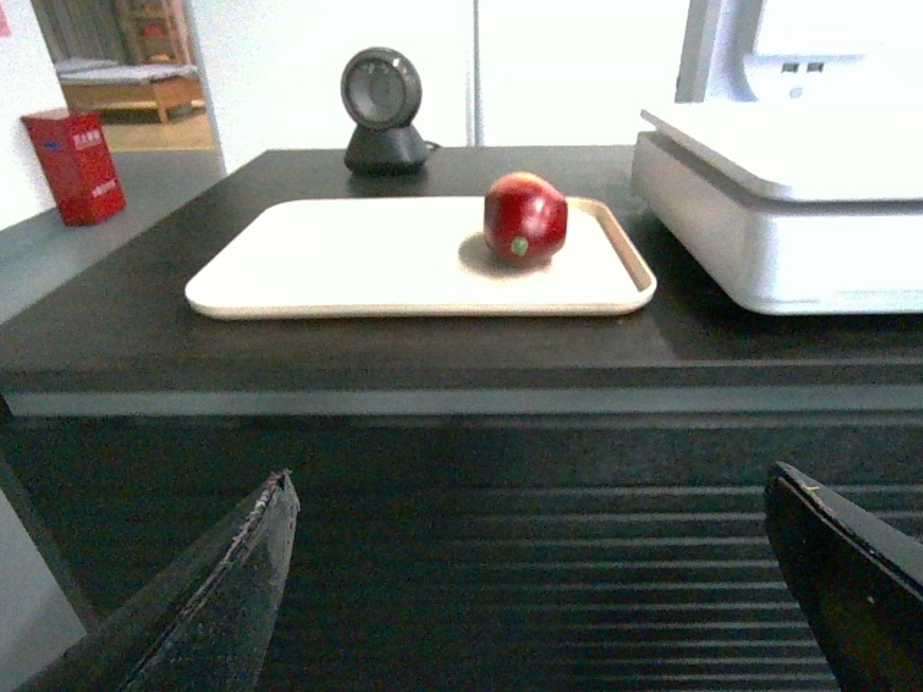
In the real world, how wide is the round black scanner? (in inches)
3.3 in
what is distance of the round black scanner to the camera
(in inches)
26.7 in
Work out how far the beige tray is from the camera's viewpoint. (in inches)
17.5 in
How long is the round black scanner? (in inches)
5.3 in
What is the distance between the round black scanner and the beige tray, measured point to point? (in inches)
12.1 in
